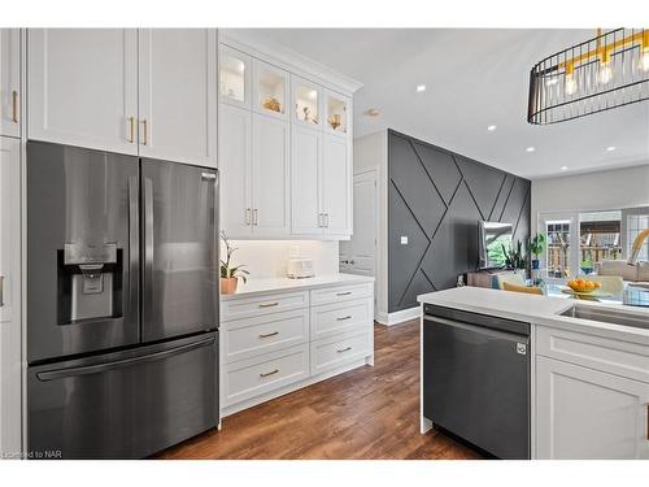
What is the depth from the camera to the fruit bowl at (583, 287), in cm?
259.8
